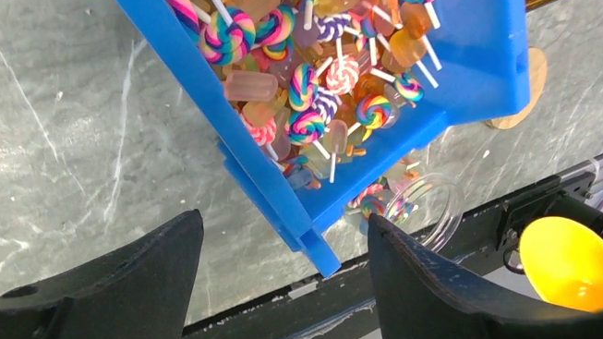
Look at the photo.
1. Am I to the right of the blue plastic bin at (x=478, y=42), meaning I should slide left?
no
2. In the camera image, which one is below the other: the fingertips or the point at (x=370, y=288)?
the point at (x=370, y=288)
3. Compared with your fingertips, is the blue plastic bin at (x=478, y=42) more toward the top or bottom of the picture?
top
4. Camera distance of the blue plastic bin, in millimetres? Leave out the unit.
210
